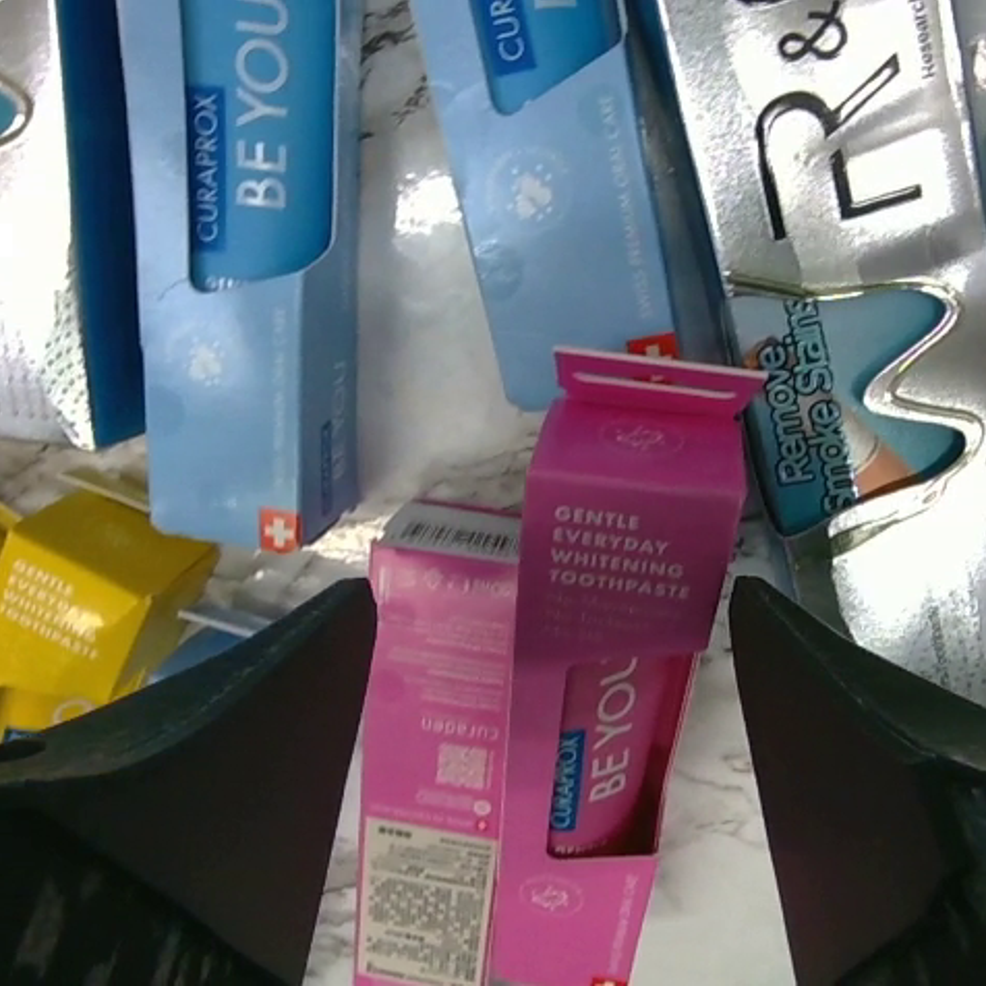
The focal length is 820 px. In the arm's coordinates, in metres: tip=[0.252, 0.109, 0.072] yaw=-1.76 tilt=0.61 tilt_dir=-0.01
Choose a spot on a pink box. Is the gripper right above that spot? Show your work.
Pink box: at (639, 469)
Going straight down, the gripper lands at: (548, 600)
Error right in the picture: about 0.016 m
Error up in the picture: about 0.026 m
Picture right, in the arm's axes = (cos(yaw), sin(yaw)) = (cos(-1.76), sin(-1.76)) = (-0.188, -0.982)
Picture up, in the arm's axes = (-sin(yaw), cos(yaw)) = (0.982, -0.188)
Move = error right * picture right + error up * picture up = 0.016 * (-0.188, -0.982) + 0.026 * (0.982, -0.188) = (0.023, -0.021) m
New position = tip + move = (0.252, 0.109) + (0.023, -0.021) = (0.275, 0.088) m
Length of the move = sqrt(0.023^2 + (-0.021)^2) = 0.031 m
Lined up (within 0.02 m)? 0.031 >= 0.02, so no
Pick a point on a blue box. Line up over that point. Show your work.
Blue box: at (556, 189)
Going straight down, the gripper lands at: (548, 600)
Error right in the picture: about -0.001 m
Error up in the picture: about 0.073 m
Picture right, in the arm's axes = (cos(yaw), sin(yaw)) = (cos(-1.76), sin(-1.76)) = (-0.188, -0.982)
Picture up, in the arm's axes = (-sin(yaw), cos(yaw)) = (0.982, -0.188)
Move = error right * picture right + error up * picture up = -0.001 * (-0.188, -0.982) + 0.073 * (0.982, -0.188) = (0.072, -0.013) m
New position = tip + move = (0.252, 0.109) + (0.072, -0.013) = (0.324, 0.096) m
Length of the move = sqrt(0.072^2 + (-0.013)^2) = 0.073 m
Lined up before moving (within 0.02 m)? 0.073 >= 0.02, so no
